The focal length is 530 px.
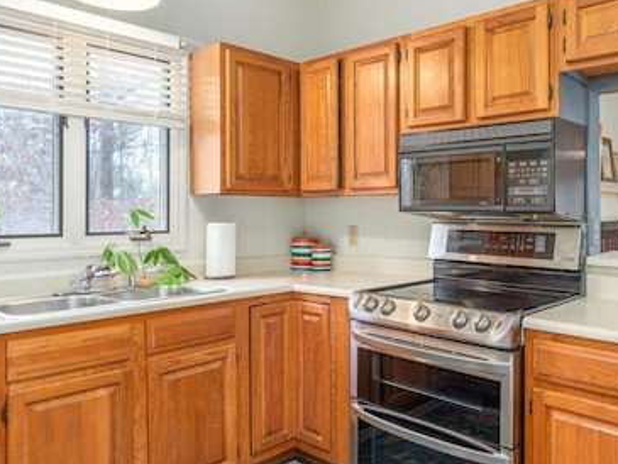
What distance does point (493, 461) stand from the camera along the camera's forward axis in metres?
1.78

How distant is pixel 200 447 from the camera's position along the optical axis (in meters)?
2.40

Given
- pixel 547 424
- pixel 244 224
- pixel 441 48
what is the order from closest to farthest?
1. pixel 547 424
2. pixel 441 48
3. pixel 244 224

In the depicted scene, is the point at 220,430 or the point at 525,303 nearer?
the point at 525,303

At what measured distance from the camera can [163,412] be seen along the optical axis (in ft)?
7.49

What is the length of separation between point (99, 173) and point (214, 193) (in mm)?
549

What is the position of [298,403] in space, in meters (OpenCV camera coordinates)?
(-0.04, 0.84, 2.67)

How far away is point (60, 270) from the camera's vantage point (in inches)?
103

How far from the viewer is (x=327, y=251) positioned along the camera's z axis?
3.21 metres

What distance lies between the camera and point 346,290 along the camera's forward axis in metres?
2.43

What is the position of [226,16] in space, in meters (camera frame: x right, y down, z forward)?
(-0.48, -1.29, 3.17)

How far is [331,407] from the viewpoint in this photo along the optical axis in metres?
2.50

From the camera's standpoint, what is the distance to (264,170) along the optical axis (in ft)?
9.61

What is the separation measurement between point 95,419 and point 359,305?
108cm

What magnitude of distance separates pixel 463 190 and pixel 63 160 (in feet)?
6.09

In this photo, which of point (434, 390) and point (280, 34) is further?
point (280, 34)

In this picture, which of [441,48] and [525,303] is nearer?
[525,303]

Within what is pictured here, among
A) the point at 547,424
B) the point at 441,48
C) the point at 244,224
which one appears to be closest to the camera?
the point at 547,424

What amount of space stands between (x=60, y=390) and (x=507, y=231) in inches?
74.6

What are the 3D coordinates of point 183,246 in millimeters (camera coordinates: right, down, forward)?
(-663, 72, 2997)

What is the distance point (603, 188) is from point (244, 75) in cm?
189

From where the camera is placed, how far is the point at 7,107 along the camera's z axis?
2449 millimetres

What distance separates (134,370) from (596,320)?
173cm
